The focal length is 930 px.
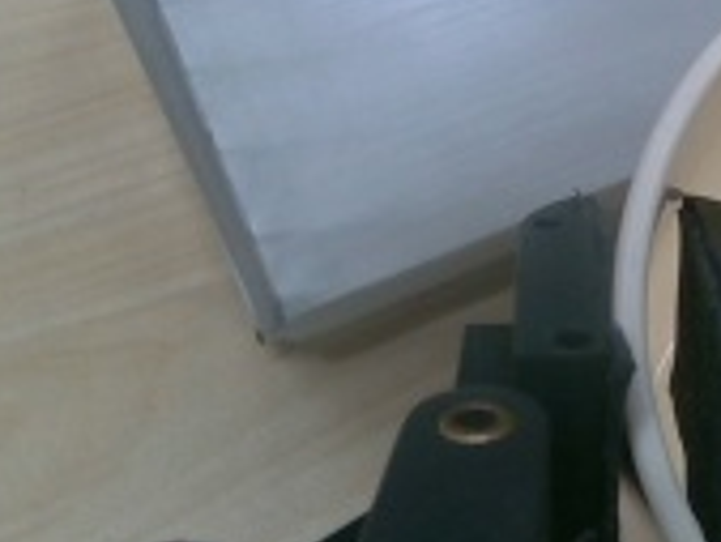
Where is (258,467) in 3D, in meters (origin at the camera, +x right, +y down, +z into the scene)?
(-0.018, 0.036, 0.181)

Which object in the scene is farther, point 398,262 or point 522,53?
point 522,53

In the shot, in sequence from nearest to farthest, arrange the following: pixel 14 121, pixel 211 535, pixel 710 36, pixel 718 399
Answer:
1. pixel 718 399
2. pixel 211 535
3. pixel 710 36
4. pixel 14 121

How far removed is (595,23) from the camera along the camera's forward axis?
21.2 cm

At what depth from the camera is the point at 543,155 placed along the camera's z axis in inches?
7.61

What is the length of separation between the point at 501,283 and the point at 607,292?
0.108 m

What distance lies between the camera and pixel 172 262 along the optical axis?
0.208 meters

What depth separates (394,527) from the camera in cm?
6.2

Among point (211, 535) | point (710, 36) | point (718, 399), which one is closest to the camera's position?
point (718, 399)

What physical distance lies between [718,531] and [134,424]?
131mm

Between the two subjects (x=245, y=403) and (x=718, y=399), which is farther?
(x=245, y=403)

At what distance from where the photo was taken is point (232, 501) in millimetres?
178

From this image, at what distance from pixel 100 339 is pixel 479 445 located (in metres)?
0.143

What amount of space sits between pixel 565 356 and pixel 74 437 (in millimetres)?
133

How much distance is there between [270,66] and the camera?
0.708 ft

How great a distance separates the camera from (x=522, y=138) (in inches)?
7.72

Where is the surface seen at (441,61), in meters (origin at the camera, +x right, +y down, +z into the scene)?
(0.019, -0.048, 0.211)

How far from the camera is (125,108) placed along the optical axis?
233 millimetres

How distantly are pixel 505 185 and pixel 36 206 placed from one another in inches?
4.08

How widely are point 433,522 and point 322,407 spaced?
0.407 ft

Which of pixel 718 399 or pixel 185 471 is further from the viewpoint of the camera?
pixel 185 471

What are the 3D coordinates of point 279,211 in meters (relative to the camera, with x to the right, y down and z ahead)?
(-0.015, -0.012, 0.194)

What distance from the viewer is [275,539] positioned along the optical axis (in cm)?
17.3
